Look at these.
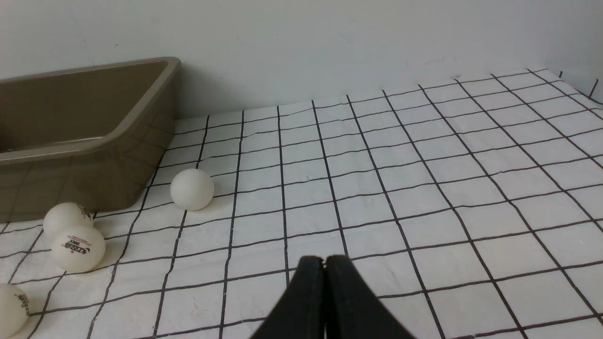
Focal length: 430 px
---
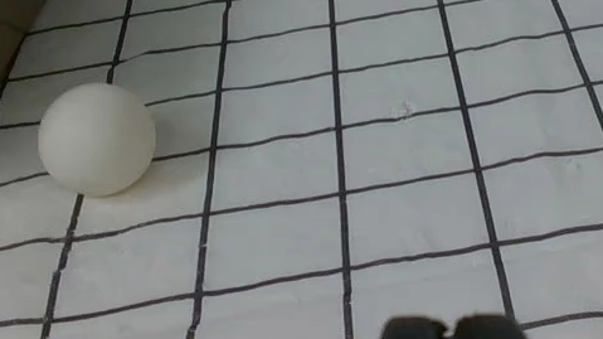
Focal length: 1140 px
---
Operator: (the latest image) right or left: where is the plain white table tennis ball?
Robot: left
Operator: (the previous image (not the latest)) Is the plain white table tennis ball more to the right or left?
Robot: left
